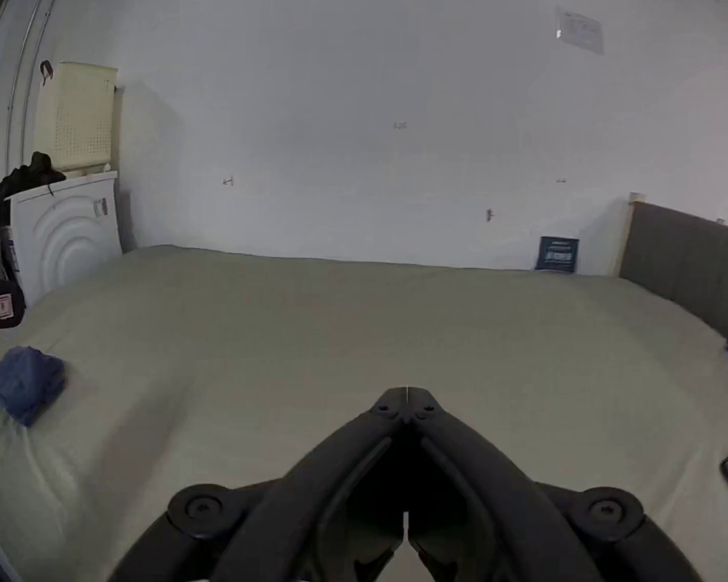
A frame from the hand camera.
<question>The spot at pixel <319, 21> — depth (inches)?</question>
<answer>28.4</answer>
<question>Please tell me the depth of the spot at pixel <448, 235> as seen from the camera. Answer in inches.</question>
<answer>38.5</answer>
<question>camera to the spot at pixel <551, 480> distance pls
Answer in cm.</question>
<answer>24.9</answer>
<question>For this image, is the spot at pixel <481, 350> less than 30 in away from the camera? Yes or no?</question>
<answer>Yes</answer>
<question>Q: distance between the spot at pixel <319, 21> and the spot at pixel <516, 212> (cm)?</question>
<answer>99.5</answer>
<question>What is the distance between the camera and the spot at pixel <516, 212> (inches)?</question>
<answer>35.9</answer>
